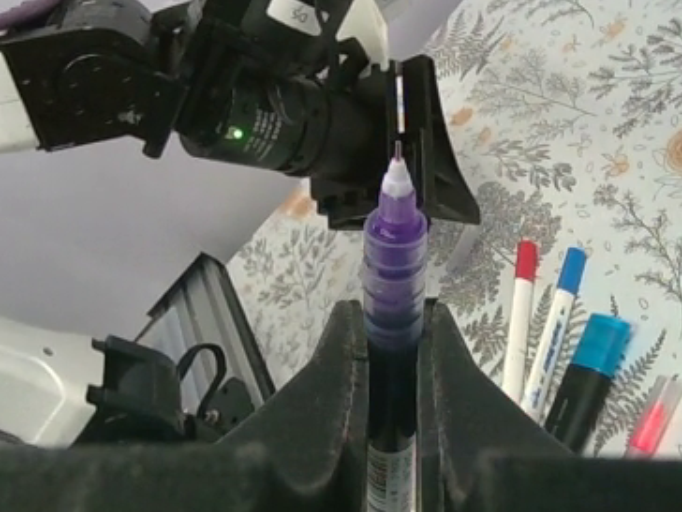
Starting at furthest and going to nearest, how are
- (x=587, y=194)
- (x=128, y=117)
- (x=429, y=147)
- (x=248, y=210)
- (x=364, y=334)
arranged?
(x=248, y=210) > (x=587, y=194) > (x=429, y=147) > (x=128, y=117) > (x=364, y=334)

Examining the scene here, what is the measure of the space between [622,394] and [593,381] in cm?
1.8

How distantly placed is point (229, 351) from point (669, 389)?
1.426 feet

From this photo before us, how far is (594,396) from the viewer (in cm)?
38.4

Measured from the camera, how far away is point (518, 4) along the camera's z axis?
0.666 meters

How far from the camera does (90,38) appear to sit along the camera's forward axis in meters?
0.349

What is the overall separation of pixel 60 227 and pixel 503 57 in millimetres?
469

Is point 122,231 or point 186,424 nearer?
point 186,424

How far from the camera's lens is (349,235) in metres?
0.657

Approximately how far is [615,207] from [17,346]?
15.00 inches

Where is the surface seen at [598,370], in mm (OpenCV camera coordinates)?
(138, 61, 387)

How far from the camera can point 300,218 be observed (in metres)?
0.739

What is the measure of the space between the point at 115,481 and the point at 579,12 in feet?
2.075

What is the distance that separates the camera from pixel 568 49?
1.892ft

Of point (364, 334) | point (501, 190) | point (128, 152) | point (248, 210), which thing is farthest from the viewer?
point (248, 210)

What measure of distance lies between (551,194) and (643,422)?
7.58 inches

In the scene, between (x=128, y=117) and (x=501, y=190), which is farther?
(x=501, y=190)

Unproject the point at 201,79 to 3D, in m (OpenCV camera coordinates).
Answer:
(-0.069, -0.088, 0.373)

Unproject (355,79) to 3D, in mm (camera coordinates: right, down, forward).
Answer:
(9, -103, 427)

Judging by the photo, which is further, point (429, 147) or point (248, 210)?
point (248, 210)

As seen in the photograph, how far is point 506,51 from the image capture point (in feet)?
2.096

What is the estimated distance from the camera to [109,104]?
0.364 meters

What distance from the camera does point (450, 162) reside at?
0.482 m
